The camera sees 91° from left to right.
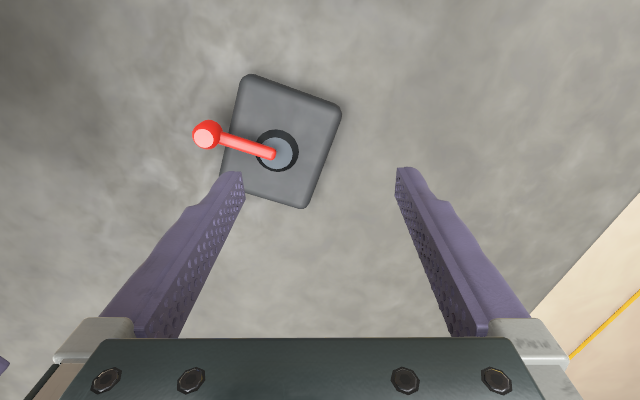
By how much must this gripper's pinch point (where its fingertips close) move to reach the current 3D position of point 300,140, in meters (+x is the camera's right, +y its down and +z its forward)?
(-0.022, -0.060, 0.193)

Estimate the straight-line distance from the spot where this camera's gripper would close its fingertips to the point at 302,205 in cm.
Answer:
23.4

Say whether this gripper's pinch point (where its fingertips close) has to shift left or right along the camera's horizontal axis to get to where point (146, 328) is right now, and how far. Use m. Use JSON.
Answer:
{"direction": "left", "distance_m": 0.043}

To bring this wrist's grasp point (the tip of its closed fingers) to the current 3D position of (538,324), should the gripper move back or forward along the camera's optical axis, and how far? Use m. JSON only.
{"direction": "back", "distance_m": 0.096}

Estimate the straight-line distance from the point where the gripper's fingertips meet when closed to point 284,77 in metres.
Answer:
0.23

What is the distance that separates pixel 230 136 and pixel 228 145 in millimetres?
10

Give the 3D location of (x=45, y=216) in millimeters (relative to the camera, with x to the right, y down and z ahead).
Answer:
(-379, 23, 432)

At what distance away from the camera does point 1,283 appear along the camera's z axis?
0.48m

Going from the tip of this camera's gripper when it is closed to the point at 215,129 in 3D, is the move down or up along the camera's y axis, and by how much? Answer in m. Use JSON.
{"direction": "up", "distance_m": 0.065}

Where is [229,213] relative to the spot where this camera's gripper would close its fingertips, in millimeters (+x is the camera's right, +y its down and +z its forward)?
(-41, 15, -23)

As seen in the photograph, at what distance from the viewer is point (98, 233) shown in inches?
17.55

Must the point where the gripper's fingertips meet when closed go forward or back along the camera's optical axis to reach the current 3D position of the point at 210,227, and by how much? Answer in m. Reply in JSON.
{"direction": "back", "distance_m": 0.046}

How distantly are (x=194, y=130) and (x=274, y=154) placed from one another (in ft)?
0.28

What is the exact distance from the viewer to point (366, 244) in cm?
46.2

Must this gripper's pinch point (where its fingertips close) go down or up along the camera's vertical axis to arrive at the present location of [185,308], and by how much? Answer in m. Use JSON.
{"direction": "down", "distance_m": 0.044}

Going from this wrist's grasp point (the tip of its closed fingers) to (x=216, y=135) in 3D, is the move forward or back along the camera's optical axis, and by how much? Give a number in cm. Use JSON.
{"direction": "forward", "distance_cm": 15.9}

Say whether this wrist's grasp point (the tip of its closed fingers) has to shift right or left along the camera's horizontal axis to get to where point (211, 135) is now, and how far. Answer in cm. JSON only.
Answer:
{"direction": "left", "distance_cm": 11.2}

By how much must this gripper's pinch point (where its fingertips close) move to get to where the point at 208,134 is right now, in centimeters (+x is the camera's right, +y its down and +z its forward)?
(-11.5, -5.9, 15.5)

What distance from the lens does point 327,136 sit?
1.180 feet

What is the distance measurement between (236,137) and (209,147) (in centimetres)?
3.0
